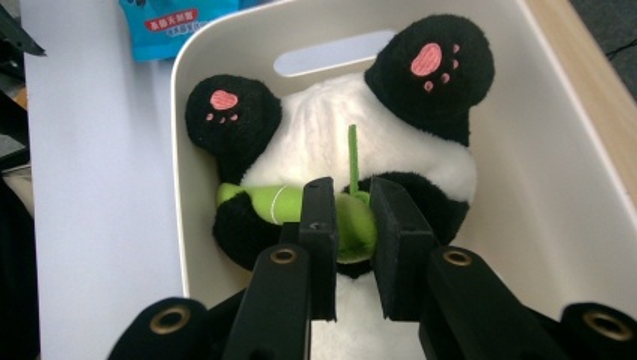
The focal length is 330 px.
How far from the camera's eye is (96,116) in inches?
13.19

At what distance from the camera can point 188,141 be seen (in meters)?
0.161

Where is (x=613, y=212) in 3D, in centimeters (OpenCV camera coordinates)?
(12.6, 1.4, 13.9)

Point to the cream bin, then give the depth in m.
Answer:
[526, 113], 0.176 m

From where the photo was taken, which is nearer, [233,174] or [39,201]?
[233,174]

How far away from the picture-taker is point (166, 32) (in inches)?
11.86

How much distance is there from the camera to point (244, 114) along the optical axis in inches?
5.97

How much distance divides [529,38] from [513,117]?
0.146 feet

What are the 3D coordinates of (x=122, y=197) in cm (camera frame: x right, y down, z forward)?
(-18.6, 1.6, 30.9)

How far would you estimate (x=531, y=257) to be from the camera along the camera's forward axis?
0.203 m

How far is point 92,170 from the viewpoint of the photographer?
31.9cm

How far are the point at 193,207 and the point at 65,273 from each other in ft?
0.767

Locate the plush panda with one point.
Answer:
(353, 141)

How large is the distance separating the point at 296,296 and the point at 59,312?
0.333m

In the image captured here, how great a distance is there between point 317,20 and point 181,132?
9.9 centimetres

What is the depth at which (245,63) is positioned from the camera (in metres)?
0.199

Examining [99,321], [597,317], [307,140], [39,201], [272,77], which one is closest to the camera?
[597,317]

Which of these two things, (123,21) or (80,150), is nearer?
(80,150)

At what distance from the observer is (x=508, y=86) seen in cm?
18.4
